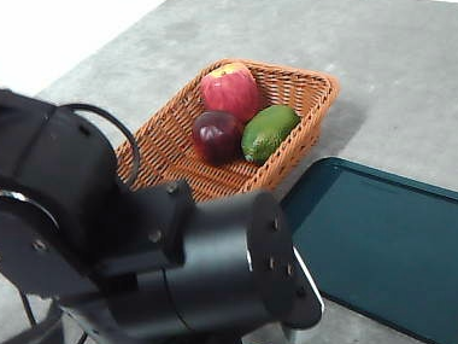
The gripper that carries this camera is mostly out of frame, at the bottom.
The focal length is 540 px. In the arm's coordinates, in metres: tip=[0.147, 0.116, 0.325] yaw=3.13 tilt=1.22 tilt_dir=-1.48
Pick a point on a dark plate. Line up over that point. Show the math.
Dark plate: pixel (422, 252)
Spot straight below the gripper: below the picture
Error right in the picture: about 0.074 m
Error up in the picture: about 0.271 m
Picture right, in the arm's axes = (cos(yaw), sin(yaw)) = (cos(3.13), sin(3.13)) = (-1.000, 0.012)
Picture up, in the arm's axes = (-sin(yaw), cos(yaw)) = (-0.012, -1.000)
Move = error right * picture right + error up * picture up = 0.074 * (-1.000, 0.012) + 0.271 * (-0.012, -1.000) = (-0.077, -0.270) m
Target = tip + move = (0.147, 0.116) + (-0.077, -0.270) = (0.070, -0.154) m
Distance to move = sqrt((-0.077)^2 + (-0.270)^2) = 0.281 m
Lined up before moving (within 0.02 m)? 0.281 >= 0.02, so no
